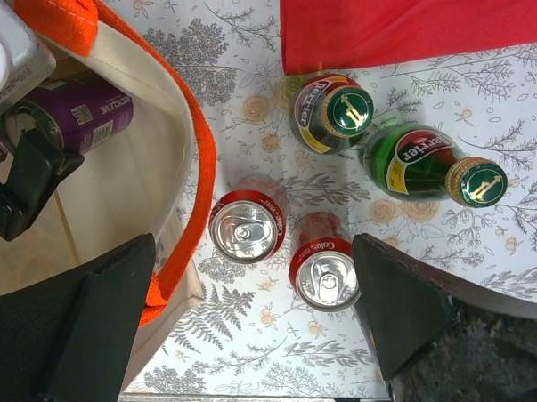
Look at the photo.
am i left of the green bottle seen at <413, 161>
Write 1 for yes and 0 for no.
1
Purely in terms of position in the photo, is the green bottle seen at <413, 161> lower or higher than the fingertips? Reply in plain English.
The green bottle seen at <413, 161> is higher in the photo.
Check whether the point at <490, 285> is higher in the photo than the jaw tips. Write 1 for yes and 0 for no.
0.
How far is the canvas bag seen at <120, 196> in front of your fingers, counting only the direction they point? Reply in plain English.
I'd say 176 mm.
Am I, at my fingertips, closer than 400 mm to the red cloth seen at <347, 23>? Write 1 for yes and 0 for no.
1
